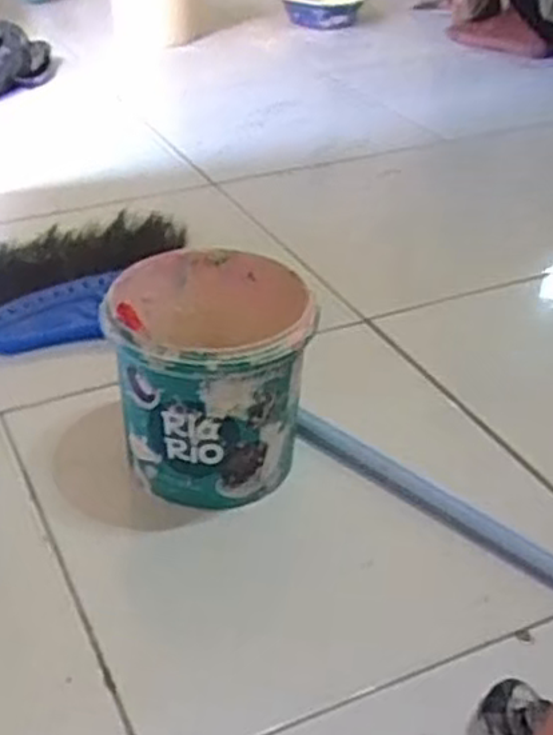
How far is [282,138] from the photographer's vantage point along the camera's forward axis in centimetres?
147.0

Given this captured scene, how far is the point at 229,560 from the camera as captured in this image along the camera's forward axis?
0.67 metres

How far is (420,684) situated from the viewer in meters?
0.60

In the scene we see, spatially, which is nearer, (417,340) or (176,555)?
(176,555)

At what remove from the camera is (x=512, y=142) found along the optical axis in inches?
53.62

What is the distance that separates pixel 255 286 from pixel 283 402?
119 mm

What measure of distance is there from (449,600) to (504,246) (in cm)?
87.9

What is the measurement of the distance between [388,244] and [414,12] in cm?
80.5

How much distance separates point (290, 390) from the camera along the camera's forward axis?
0.69 meters

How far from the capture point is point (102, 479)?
76.4 centimetres

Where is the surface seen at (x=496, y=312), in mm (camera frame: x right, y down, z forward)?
(232, -58, 989)

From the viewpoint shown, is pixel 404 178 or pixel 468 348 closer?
pixel 468 348

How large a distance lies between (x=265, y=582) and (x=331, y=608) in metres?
0.05

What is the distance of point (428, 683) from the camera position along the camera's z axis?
60.4cm

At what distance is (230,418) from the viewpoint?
66.0 cm

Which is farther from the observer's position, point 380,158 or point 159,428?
point 380,158

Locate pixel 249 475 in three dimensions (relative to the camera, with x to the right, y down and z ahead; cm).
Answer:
(-2.1, 8.3, 69.9)

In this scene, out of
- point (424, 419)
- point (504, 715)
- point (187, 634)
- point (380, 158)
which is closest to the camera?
point (504, 715)

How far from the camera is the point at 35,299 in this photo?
91.8 centimetres

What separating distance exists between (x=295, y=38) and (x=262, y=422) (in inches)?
49.60

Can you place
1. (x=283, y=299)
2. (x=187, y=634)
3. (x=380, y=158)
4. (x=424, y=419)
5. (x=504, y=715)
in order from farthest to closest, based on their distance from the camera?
(x=380, y=158), (x=424, y=419), (x=283, y=299), (x=187, y=634), (x=504, y=715)

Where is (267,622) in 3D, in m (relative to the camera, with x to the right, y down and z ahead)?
(-0.007, 0.182, 0.653)

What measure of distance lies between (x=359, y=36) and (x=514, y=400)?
3.561ft
